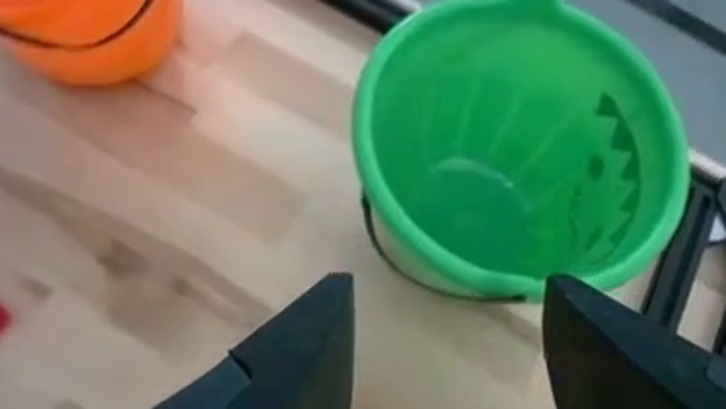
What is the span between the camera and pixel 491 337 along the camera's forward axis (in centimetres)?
40.0

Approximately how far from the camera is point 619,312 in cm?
8.6

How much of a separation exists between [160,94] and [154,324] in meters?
0.159

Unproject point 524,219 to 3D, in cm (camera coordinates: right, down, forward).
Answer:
(11.0, 1.0, 42.5)

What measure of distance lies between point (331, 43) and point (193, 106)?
111 mm

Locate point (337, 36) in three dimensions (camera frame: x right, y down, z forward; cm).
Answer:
(-1.8, -12.6, 47.7)

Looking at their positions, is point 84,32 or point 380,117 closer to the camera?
point 380,117

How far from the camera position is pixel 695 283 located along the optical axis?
0.425 m

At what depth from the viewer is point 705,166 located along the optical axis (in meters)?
0.460

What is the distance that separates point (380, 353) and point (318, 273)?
0.208ft

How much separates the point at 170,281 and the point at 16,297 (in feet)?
0.287

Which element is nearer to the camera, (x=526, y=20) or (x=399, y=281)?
(x=526, y=20)

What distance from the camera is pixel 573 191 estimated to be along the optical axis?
39.3cm

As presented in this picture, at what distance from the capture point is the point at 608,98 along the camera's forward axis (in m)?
0.347

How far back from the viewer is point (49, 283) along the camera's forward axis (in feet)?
1.284

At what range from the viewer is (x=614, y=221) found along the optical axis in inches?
13.44

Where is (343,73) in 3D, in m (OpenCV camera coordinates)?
(-0.013, -0.096, 0.466)

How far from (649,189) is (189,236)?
274mm

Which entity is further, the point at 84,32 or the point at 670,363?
the point at 84,32

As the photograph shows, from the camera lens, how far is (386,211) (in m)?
0.282

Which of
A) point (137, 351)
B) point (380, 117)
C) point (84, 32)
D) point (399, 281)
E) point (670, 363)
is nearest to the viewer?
point (670, 363)

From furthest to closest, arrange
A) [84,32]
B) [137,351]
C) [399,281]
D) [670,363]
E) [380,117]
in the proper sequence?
[399,281], [137,351], [84,32], [380,117], [670,363]

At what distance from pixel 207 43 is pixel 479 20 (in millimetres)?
216
